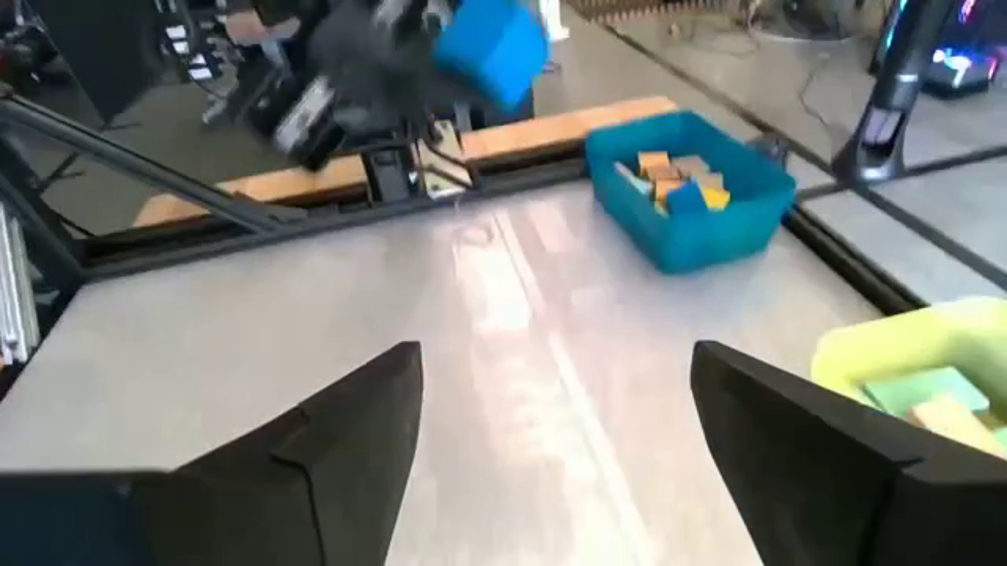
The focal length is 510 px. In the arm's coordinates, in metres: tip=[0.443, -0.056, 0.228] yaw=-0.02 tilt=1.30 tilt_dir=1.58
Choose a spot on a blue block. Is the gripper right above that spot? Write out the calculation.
Blue block: pixel (491, 46)
Going straight down, the gripper lands: below the image
Error right in the image ≈ -0.010 m
Error up in the image ≈ 0.143 m
Image right, in the arm's axes = (cos(yaw), sin(yaw)) = (cos(-0.02), sin(-0.02)) = (1.000, -0.020)
Image up, in the arm's axes = (-sin(yaw), cos(yaw)) = (0.020, 1.000)
Move = error right * image right + error up * image up = -0.010 * (1.000, -0.020) + 0.143 * (0.020, 1.000) = (-0.007, 0.143) m
Goal = tip + move = (0.443, -0.056) + (-0.007, 0.143) = (0.436, 0.087) m
Distance to move = sqrt((-0.007)^2 + 0.143^2) = 0.143 m
Lined up (within 0.02 m)? 0.143 >= 0.02, so no
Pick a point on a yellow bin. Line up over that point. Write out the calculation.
Yellow bin: pixel (952, 332)
Going straight down, the gripper lands: below the image
Error right in the image ≈ 0.255 m
Error up in the image ≈ 0.160 m
Image right, in the arm's axes = (cos(yaw), sin(yaw)) = (cos(-0.02), sin(-0.02)) = (1.000, -0.020)
Image up, in the arm's axes = (-sin(yaw), cos(yaw)) = (0.020, 1.000)
Move = error right * image right + error up * image up = 0.255 * (1.000, -0.020) + 0.160 * (0.020, 1.000) = (0.258, 0.155) m
Goal = tip + move = (0.443, -0.056) + (0.258, 0.155) = (0.701, 0.099) m
Distance to move = sqrt(0.258^2 + 0.155^2) = 0.301 m
Lined up already (within 0.02 m)? 0.301 >= 0.02, so no
